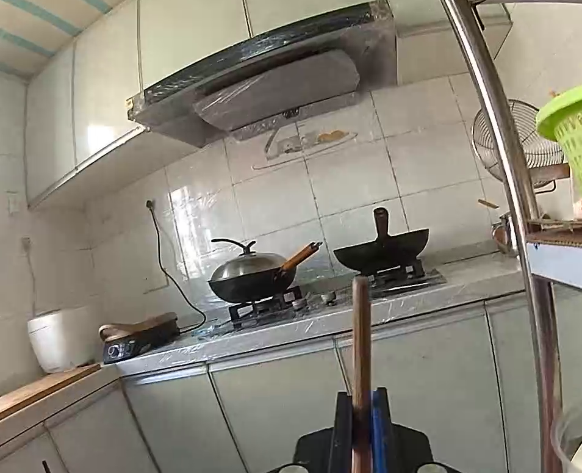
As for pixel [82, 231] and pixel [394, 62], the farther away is pixel [82, 231].
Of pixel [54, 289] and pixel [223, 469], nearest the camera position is pixel [223, 469].
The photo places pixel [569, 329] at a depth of 0.75 meters.
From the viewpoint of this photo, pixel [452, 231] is 1.36 meters away.
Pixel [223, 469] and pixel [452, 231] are 1.20 meters apart.
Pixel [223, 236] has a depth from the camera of 1.63 meters.
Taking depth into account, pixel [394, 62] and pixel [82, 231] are 1.70 meters apart.
